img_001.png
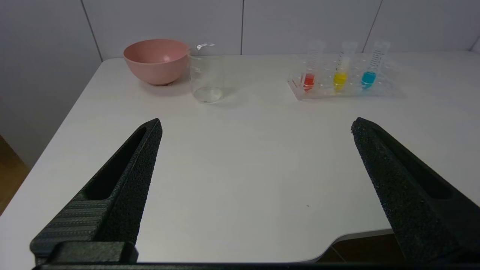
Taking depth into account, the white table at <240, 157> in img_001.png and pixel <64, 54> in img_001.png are 61cm apart.
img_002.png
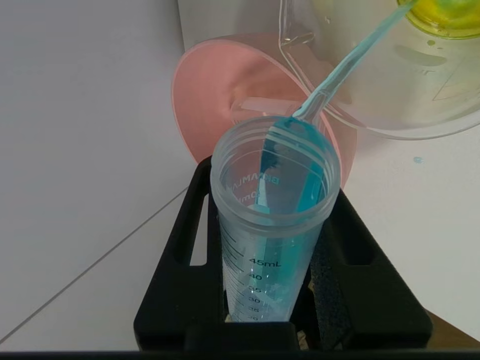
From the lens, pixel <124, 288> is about 43cm away.
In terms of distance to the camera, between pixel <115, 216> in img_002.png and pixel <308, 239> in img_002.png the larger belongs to pixel <115, 216> in img_002.png.
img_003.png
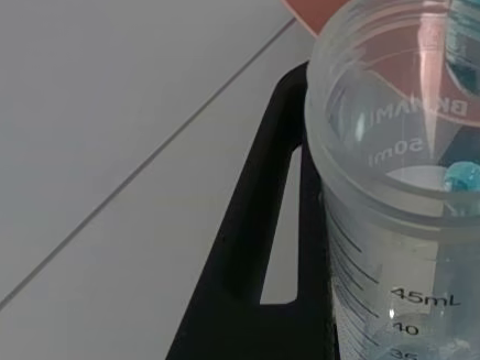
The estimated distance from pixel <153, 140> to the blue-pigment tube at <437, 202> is 34cm.
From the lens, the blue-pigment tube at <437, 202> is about 8cm away.
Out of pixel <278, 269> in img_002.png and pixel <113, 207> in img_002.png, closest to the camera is pixel <278, 269> in img_002.png.
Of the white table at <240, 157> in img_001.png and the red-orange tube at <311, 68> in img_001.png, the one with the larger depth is the red-orange tube.
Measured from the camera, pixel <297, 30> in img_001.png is 71cm away.
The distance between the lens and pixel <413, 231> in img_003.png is 9cm.
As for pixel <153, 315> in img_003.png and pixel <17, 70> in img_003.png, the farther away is pixel <153, 315> in img_003.png.
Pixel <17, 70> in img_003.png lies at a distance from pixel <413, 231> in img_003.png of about 26cm.
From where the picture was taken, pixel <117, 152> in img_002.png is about 32cm away.
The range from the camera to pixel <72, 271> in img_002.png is 34cm.
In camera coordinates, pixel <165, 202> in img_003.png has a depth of 45cm.
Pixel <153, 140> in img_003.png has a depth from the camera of 41cm.
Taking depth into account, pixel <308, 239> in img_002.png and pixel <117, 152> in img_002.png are 27cm apart.
